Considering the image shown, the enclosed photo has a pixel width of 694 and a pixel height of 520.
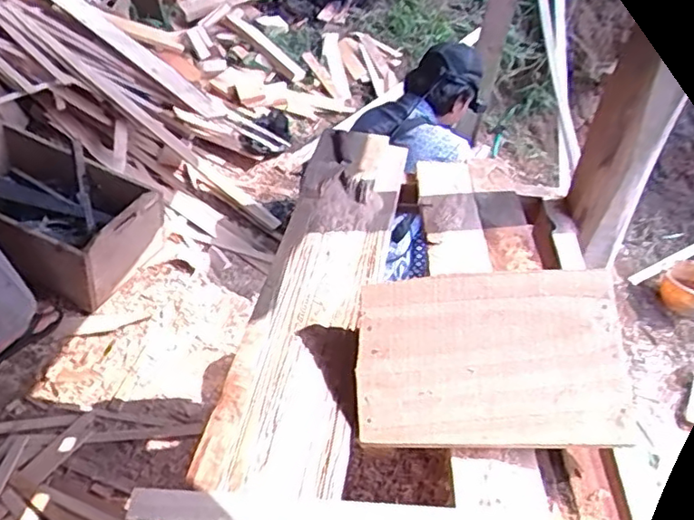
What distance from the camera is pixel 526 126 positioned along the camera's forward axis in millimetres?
2402

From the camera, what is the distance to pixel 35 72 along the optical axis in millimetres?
2150

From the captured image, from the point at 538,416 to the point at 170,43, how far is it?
2326mm

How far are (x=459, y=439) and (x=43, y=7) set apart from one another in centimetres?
241.6

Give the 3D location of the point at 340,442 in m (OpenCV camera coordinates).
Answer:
(-0.007, 0.194, 0.668)

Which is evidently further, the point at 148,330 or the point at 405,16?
the point at 405,16

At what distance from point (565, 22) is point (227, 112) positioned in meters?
1.225

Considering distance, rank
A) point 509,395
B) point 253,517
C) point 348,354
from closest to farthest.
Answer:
point 253,517 → point 509,395 → point 348,354

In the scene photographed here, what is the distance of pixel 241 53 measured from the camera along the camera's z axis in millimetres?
2494

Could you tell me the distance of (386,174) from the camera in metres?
1.035

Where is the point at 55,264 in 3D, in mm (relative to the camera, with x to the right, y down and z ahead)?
(-735, 13, 1585)

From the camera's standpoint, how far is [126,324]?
1648 millimetres

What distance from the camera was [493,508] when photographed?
61.6 centimetres

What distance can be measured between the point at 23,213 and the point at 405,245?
3.326ft

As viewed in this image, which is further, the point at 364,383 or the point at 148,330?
the point at 148,330

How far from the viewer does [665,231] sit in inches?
93.40

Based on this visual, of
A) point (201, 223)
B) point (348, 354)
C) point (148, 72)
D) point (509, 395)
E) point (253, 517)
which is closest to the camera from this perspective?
point (253, 517)

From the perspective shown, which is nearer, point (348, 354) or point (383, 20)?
point (348, 354)

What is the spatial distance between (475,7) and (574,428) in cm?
189.2

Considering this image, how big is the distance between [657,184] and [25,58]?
2315mm

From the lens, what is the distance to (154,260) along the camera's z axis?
5.981 ft

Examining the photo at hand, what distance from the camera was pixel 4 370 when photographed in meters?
1.500

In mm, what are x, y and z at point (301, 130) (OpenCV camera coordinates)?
(-163, -464, 2253)
